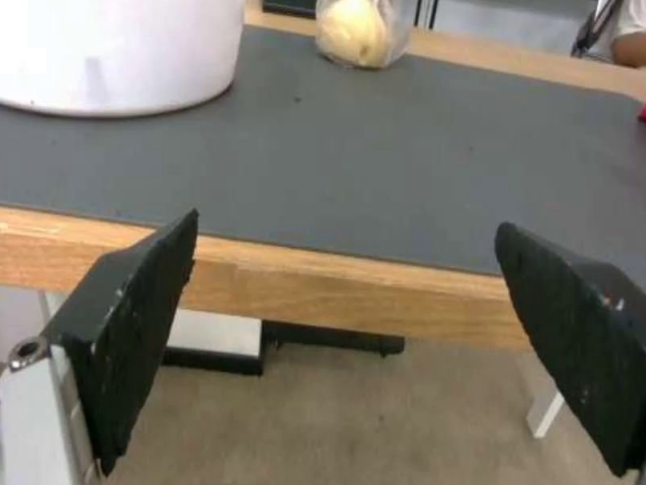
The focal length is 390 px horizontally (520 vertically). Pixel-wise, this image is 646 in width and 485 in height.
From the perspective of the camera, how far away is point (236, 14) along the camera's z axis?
0.944 ft

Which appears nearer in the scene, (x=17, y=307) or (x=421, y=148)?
(x=421, y=148)

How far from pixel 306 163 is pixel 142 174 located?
98 millimetres

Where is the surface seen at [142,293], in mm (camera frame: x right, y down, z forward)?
(-45, 9, 95)

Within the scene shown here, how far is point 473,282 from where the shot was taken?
0.658ft

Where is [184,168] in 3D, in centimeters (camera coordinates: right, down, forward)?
(-8.1, -3.2, 22.4)

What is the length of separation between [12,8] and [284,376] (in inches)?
39.31

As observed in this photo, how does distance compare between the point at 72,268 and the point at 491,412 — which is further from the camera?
the point at 491,412

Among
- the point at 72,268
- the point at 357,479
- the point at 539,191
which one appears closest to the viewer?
the point at 72,268

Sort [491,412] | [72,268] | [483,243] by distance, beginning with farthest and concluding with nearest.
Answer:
[491,412] > [483,243] > [72,268]

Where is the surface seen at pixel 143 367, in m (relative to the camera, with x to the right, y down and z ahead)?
(-0.045, 0.024, 0.097)

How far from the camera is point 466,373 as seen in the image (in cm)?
124.5

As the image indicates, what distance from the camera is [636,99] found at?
553 mm

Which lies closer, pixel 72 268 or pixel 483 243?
pixel 72 268

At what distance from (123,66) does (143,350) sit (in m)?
0.190

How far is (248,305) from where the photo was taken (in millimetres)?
192

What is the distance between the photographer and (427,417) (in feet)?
3.635

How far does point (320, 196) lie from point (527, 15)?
10.869 feet

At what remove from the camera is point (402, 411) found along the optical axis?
1.105 m

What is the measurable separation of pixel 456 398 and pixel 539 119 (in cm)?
90.4

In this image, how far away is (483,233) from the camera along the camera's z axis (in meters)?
0.228

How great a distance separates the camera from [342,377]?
115.5 centimetres

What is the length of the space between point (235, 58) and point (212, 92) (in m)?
0.032
